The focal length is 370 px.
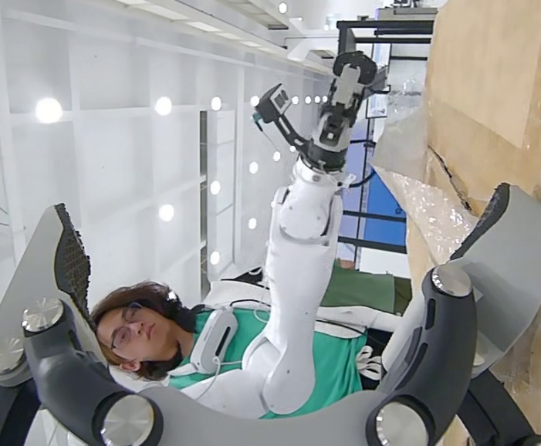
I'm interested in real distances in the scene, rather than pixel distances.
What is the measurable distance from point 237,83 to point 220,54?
1.861 feet

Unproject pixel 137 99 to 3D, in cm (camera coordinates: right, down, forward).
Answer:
(-162.6, -143.2, 431.1)

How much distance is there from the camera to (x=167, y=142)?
4.738 metres

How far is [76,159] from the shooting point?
151.09 inches

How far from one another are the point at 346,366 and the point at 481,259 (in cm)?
85.2

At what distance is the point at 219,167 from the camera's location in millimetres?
5535

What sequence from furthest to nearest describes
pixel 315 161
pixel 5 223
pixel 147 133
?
pixel 147 133
pixel 5 223
pixel 315 161

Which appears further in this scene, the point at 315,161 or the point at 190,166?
the point at 190,166

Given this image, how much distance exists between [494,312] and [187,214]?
17.280ft

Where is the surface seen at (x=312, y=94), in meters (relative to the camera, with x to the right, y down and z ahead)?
(0.644, -2.207, 6.322)

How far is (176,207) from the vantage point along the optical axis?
502.3 cm

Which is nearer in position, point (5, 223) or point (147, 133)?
point (5, 223)

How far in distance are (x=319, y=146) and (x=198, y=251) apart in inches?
201.60

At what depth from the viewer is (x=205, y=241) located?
5.541 m

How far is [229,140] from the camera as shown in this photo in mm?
5630

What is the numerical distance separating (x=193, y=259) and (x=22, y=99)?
9.454 ft

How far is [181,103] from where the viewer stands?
15.863ft

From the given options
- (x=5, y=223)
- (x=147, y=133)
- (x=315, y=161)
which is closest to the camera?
(x=315, y=161)

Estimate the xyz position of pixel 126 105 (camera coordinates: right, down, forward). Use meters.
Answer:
(-1.708, -1.333, 4.207)

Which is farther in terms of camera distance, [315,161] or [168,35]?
[168,35]

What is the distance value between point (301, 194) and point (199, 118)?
4.911 meters

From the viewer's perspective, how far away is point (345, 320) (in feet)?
3.103

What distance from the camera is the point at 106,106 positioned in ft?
13.145
